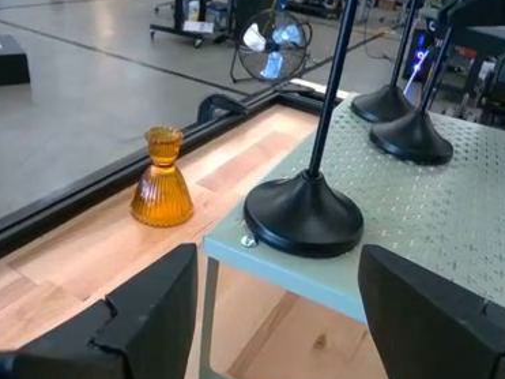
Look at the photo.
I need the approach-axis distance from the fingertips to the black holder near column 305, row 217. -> 5.3in
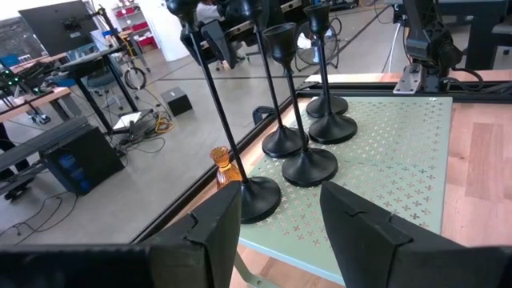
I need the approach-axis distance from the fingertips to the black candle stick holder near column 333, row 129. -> 9.7in
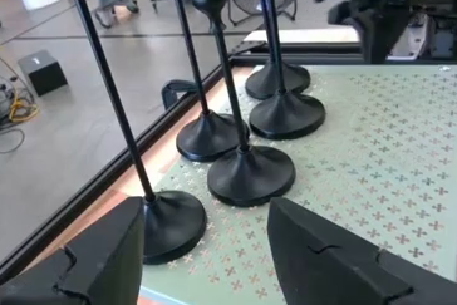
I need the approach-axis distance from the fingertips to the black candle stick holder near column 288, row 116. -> 9.7in
